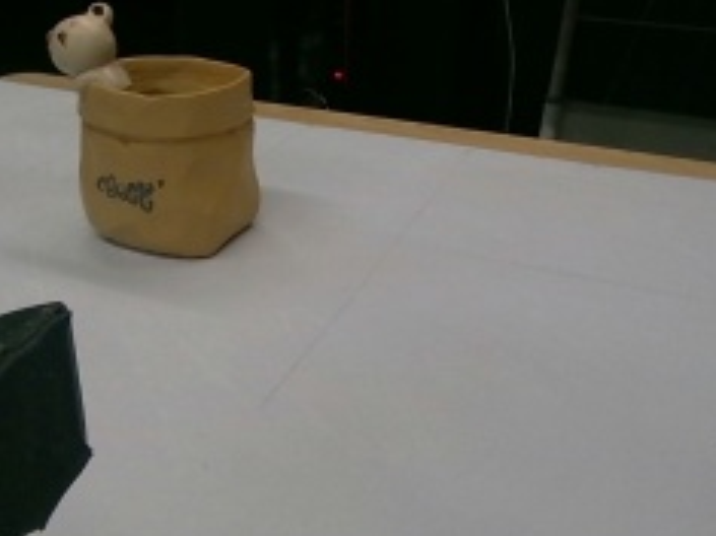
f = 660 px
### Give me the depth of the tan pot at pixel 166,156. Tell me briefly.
The estimated depth of the tan pot at pixel 166,156 from the camera is 11.1 inches.

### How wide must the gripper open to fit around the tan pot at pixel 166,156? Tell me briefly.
The breadth of the tan pot at pixel 166,156 is about 3.0 inches.

